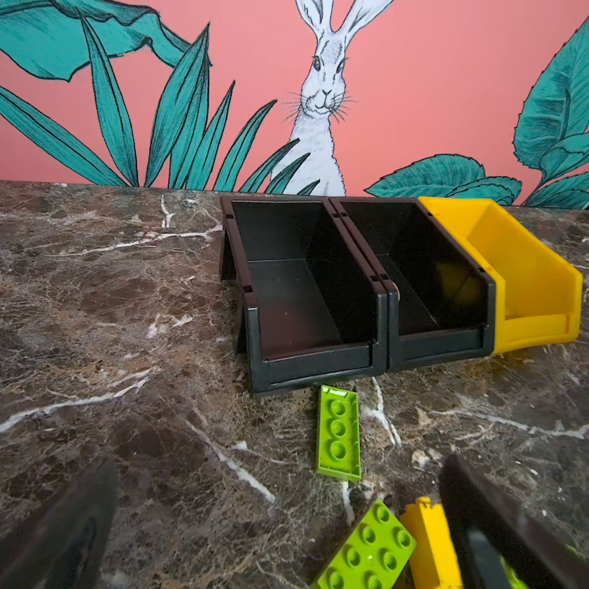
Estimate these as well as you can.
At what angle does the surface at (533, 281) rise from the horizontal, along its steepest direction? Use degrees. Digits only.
89

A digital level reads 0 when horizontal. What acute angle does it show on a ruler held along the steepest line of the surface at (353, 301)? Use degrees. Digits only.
89

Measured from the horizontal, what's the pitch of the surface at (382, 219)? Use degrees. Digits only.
89

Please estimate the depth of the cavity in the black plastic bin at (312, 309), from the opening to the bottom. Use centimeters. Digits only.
7.8

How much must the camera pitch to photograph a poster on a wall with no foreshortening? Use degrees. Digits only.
44

